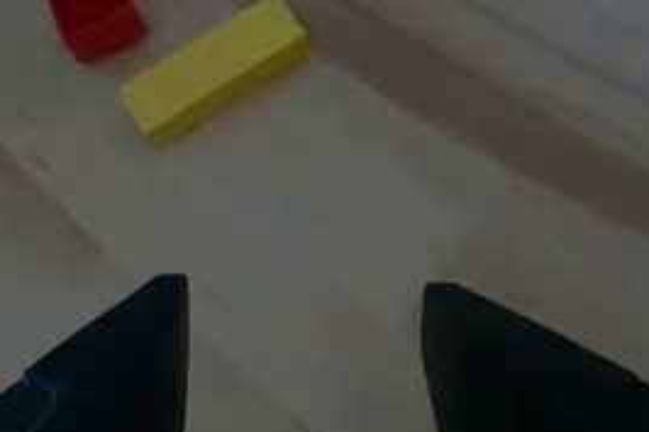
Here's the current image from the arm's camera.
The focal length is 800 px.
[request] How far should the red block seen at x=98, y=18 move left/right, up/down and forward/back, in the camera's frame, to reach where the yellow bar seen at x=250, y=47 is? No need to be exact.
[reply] 6 cm to the right; 1 cm down; 1 cm back
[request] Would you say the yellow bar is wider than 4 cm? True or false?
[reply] False
